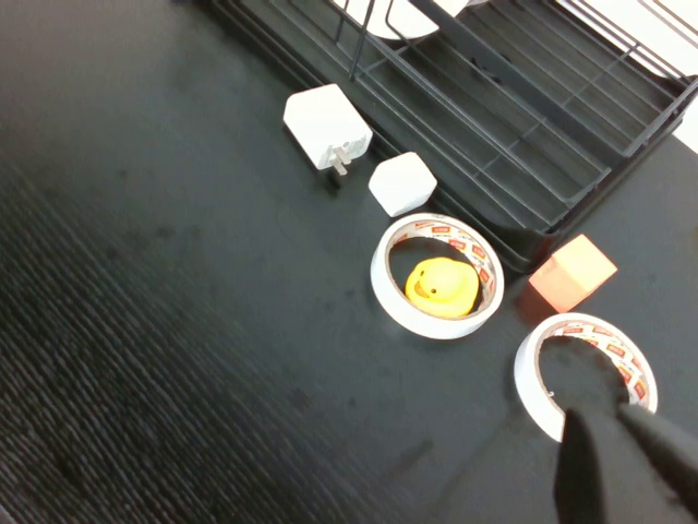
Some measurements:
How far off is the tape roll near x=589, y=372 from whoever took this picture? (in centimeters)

around 46.6 centimeters

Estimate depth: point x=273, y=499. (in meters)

around 0.367 meters

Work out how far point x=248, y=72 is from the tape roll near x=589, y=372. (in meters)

around 0.341 meters

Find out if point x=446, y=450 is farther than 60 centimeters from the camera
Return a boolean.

false

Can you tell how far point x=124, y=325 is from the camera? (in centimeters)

around 39.7 centimeters

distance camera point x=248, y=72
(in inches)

around 20.6 inches

